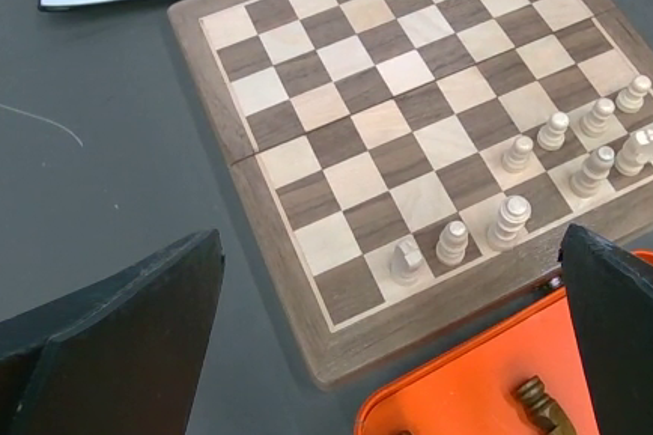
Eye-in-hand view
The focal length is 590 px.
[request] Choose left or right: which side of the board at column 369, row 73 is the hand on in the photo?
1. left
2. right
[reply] 2.
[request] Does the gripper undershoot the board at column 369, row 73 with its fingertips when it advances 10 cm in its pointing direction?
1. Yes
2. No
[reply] 1.
